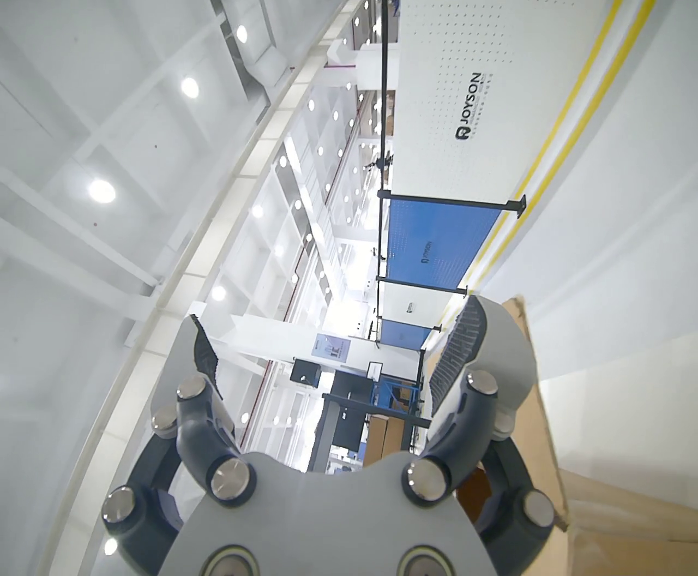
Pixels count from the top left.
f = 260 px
What depth does the camera see the point at x=546, y=360 at, in feet?
4.4

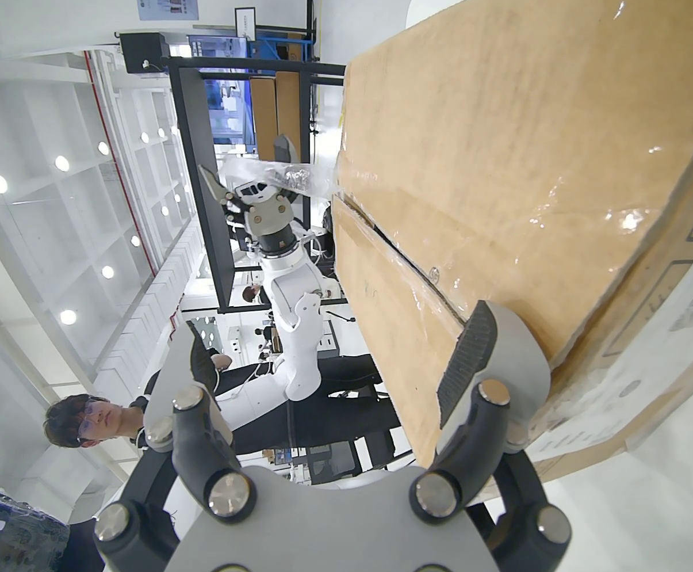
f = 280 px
What depth does the camera see the point at x=613, y=522 at, in feet?
0.7

